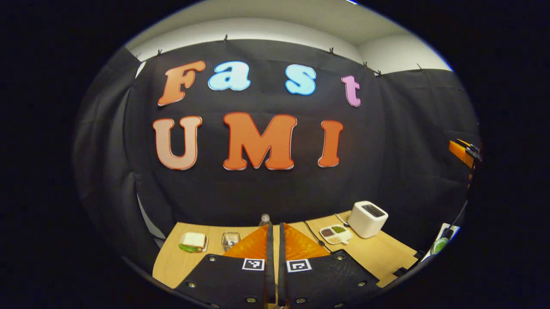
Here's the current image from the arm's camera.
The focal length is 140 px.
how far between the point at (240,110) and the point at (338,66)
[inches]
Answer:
23.7
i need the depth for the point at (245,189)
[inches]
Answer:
25.7
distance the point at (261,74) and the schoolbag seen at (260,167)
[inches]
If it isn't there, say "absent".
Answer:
absent
